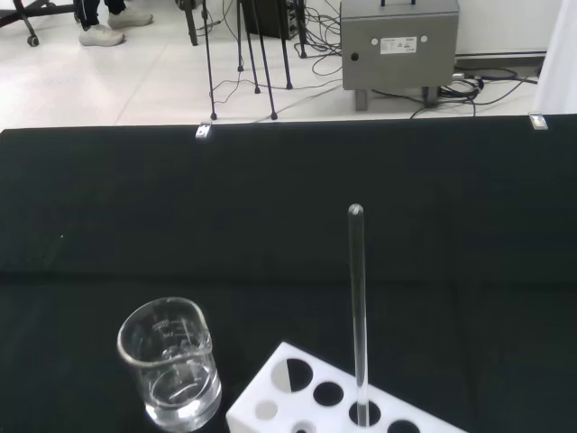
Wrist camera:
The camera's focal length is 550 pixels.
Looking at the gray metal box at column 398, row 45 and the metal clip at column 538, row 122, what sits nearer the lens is the metal clip.
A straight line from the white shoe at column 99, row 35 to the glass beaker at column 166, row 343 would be 3041 mm long.
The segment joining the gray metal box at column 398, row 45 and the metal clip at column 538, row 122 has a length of 1444 mm.
